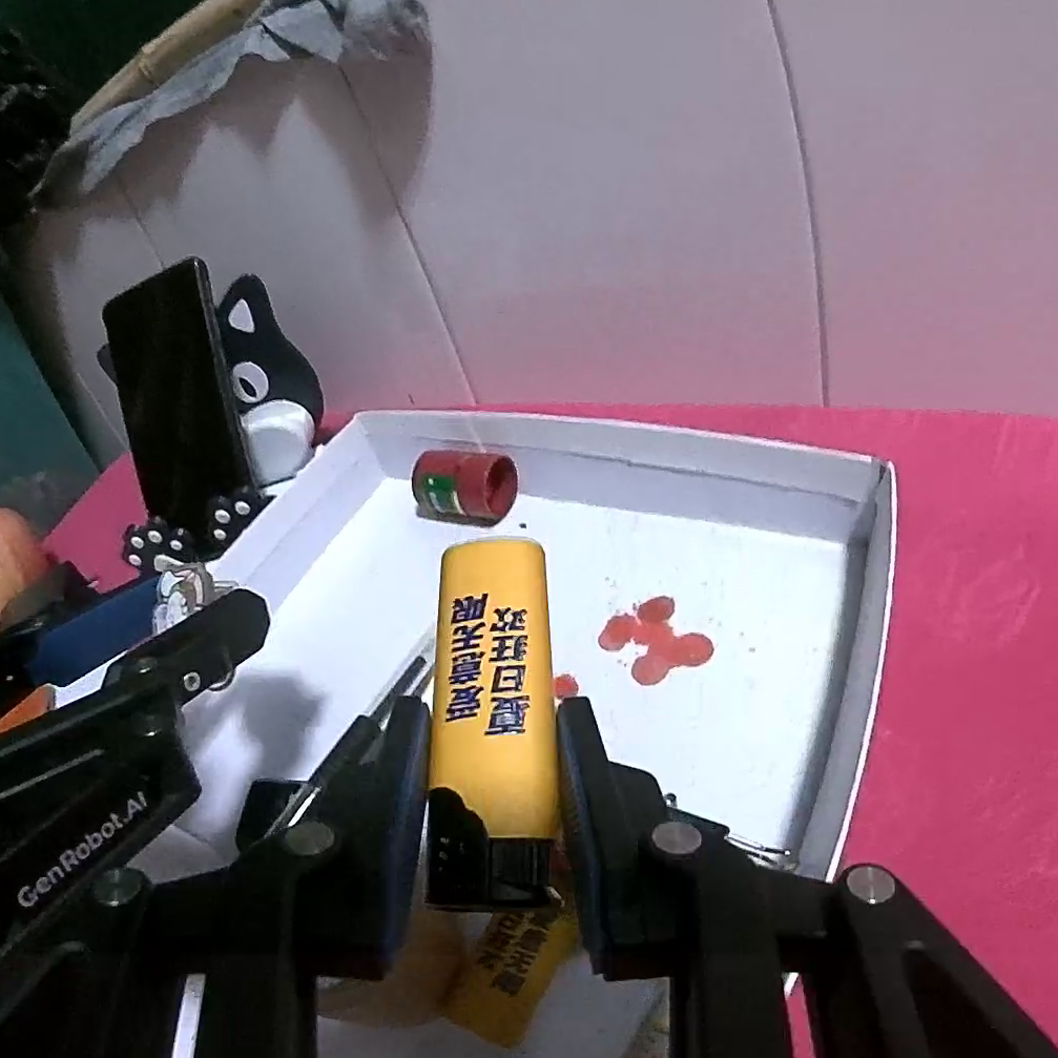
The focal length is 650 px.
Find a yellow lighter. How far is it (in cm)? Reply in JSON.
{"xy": [494, 810], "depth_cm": 9.9}
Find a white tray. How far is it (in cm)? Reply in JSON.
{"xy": [768, 544], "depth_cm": 23.4}
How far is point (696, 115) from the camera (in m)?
0.21
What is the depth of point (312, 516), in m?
0.30
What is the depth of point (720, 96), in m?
0.20
